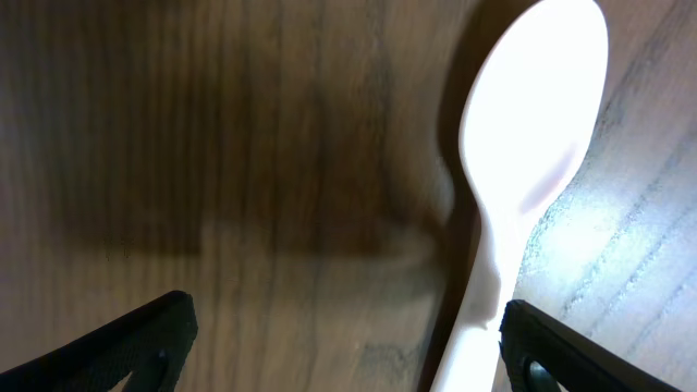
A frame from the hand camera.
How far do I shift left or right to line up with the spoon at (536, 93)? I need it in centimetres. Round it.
5cm to the right
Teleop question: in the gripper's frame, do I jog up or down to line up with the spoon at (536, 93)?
up
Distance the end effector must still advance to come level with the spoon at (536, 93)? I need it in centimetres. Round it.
~2cm
